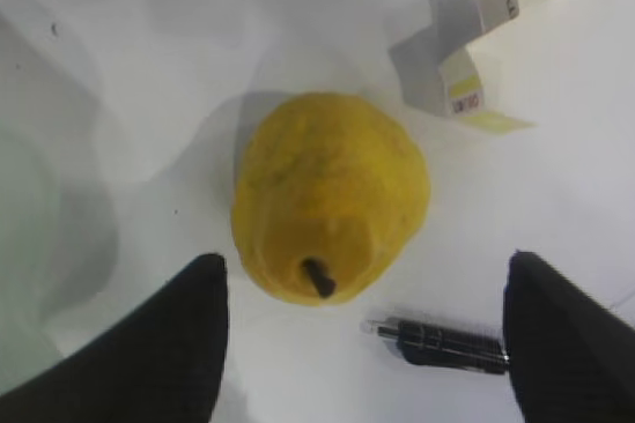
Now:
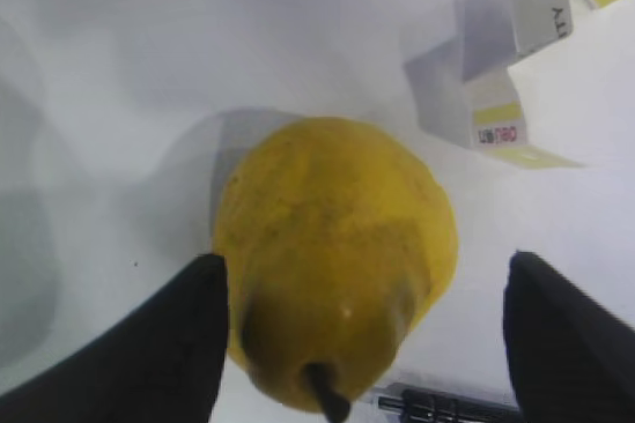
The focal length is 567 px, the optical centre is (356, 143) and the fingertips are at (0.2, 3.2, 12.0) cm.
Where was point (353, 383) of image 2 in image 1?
[340, 275]
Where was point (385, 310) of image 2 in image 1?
[365, 229]
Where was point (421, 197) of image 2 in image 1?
[397, 150]
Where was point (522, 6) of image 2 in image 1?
out of view
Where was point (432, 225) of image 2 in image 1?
[405, 171]
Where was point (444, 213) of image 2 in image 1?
[417, 162]
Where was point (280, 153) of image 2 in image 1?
[284, 118]
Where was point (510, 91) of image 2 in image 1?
[470, 65]
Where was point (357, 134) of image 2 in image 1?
[344, 103]
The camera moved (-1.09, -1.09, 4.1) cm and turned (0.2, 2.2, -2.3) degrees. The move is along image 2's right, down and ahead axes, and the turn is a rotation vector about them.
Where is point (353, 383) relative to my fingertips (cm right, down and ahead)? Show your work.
Same point in image 1: (340, 275)
Lens distortion: small
Corrected for the turn = (340, 275) rotated by (-0.2, -2.2, 2.3) degrees = (313, 276)
Shift in y = 276 − 383 = -107 px
Pixels from centre = 276 − 143 = 133 px
Depth = (focal length × move down − pixels from centre × move ahead) / shift = (567 × (-1.09) − 133 × 4.1) / (-107) = (-618.03 − 545.3) / (-107) = -1163.33 / (-107) = 10.9 cm
Right of the camera = (x − centre x) × depth / focal length = (353 − 356) × 10.9 / 567 = -0.1 cm
Down from the camera = (y − centre y) × depth / focal length = (383 − 143) × 10.9 / 567 = 4.6 cm
Offset = (right, down, depth) − fingertips = (-0.1, 4.6, 10.9) − (0.2, 3.2, 12.0) = (-0.3, 1.4, -1.1) cm
Is that point where the fingertips would close? yes
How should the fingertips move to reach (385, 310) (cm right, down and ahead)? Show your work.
Same point in image 1: (365, 229)
Lens distortion: small
Corrected for the turn = (365, 229) rotated by (-0.2, -2.2, 2.3) degrees = (340, 231)
Shift in y = 231 − 310 = -79 px
Pixels from centre = 231 − 143 = 88 px
Depth = (focal length × move down − pixels from centre × move ahead) / shift = (567 × (-1.09) − 88 × 4.1) / (-79) = (-618.03 − 360.8) / (-79) = -978.83 / (-79) = 12.4 cm
Right of the camera = (x − centre x) × depth / focal length = (385 − 356) × 12.4 / 567 = 0.6 cm
Down from the camera = (y − centre y) × depth / focal length = (310 − 143) × 12.4 / 567 = 3.7 cm
Offset = (right, down, depth) − fingertips = (0.6, 3.7, 12.4) − (0.2, 3.2, 12.0) = (0.4, 0.5, 0.4) cm
Is that point where the fingertips would close? yes
